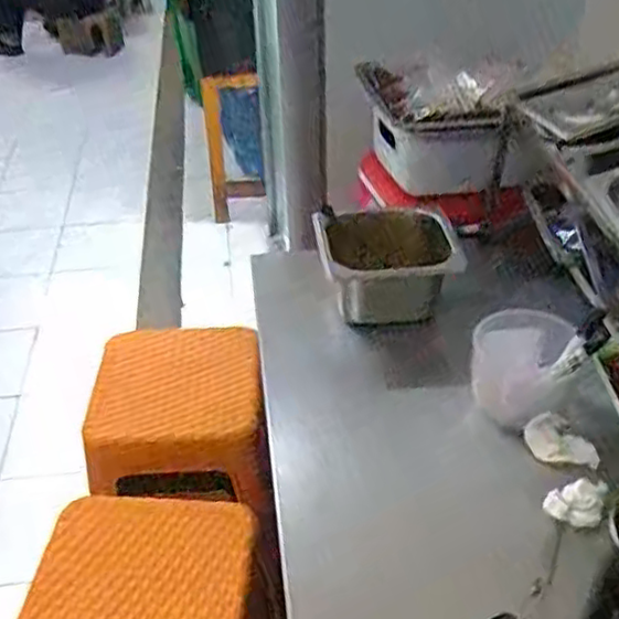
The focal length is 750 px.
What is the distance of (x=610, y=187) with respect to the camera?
0.784m

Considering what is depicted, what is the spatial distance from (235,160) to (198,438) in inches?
71.60

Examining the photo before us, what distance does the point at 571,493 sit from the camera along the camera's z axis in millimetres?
736

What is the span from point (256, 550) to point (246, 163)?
213.4 centimetres

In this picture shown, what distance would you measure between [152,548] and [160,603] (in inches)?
2.91

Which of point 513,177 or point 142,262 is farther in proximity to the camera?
point 142,262

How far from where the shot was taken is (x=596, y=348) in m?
0.779

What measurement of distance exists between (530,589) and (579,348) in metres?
0.255

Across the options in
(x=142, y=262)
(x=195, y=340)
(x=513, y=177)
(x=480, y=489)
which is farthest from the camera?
(x=142, y=262)

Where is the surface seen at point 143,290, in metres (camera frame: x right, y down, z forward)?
(-0.551, -0.062, 2.523)

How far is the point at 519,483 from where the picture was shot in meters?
0.791

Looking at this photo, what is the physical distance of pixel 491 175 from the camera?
1075 millimetres

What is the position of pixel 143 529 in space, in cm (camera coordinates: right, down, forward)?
(-22.2, 29.5, 101.1)

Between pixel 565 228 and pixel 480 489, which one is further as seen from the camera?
pixel 565 228

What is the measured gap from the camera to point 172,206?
2522 millimetres

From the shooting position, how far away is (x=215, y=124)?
242.0 cm

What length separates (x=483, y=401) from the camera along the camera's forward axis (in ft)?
2.744

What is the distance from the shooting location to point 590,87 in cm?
94.6

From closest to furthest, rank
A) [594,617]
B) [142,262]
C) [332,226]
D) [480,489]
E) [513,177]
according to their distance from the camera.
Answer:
[594,617]
[480,489]
[332,226]
[513,177]
[142,262]

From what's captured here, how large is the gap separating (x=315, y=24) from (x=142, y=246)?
4.646ft

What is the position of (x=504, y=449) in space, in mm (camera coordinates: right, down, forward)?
(212, 152, 811)

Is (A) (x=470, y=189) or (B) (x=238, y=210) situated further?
(B) (x=238, y=210)

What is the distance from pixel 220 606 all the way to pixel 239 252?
1.655m
